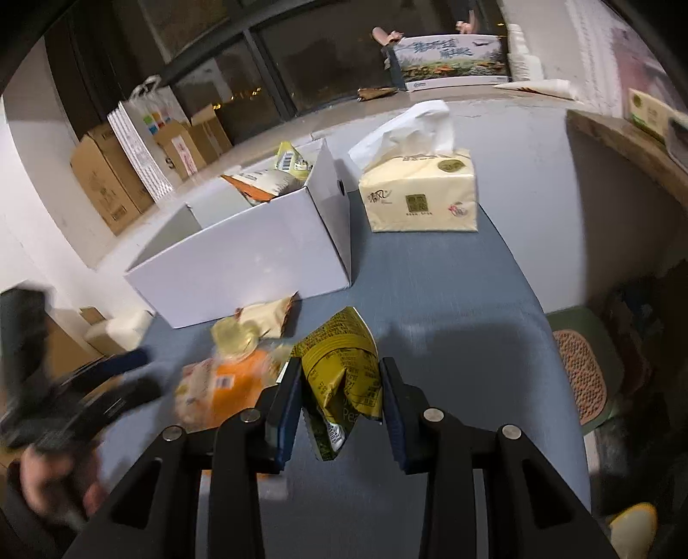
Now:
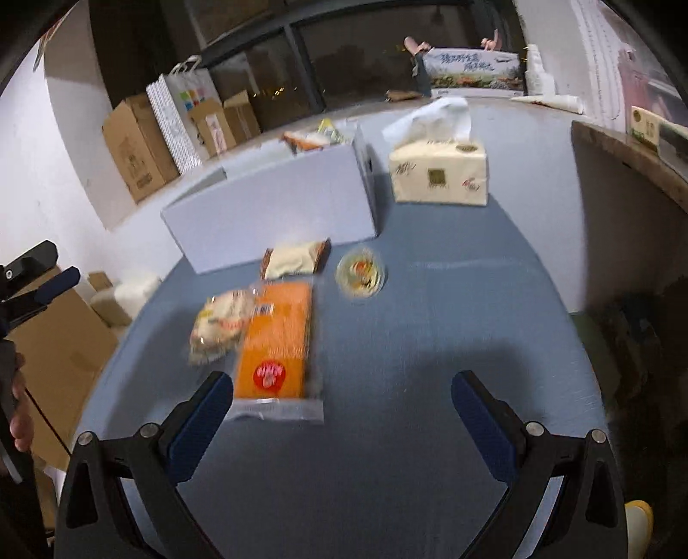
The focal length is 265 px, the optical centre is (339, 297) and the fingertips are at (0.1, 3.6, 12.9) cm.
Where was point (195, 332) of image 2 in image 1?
[176, 410]
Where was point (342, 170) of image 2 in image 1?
[300, 219]
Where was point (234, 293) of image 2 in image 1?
[207, 366]
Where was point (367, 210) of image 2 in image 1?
[336, 259]
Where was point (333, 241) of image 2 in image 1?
[303, 295]
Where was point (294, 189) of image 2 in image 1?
[252, 244]
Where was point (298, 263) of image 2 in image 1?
[264, 329]
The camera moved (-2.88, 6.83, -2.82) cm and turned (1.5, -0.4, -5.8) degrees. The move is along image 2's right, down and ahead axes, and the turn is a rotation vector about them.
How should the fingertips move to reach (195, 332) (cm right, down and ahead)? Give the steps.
Match in image 1: (176, 410)
Lens distortion: too large to triangulate
Estimated depth ≈ 24.8 cm
Right of the camera ≈ -15.2 cm
Down from the camera ≈ 3.6 cm
From the fingertips = (right, down, depth) - fingertips = (-15.2, 3.6, 24.8) - (0.1, 3.6, 12.9) = (-15.3, 0.0, 11.9) cm
Would the fingertips close on that exact spot? no
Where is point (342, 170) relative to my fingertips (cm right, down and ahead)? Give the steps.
Match in image 1: (300, 219)
Lens distortion: too large to triangulate
Estimated depth ≈ 25.4 cm
Right of the camera ≈ 0.3 cm
Down from the camera ≈ -13.3 cm
From the fingertips = (right, down, depth) - fingertips = (0.3, -13.3, 25.4) - (0.1, 3.6, 12.9) = (0.2, -16.9, 12.5) cm
Would the fingertips close on that exact spot? no
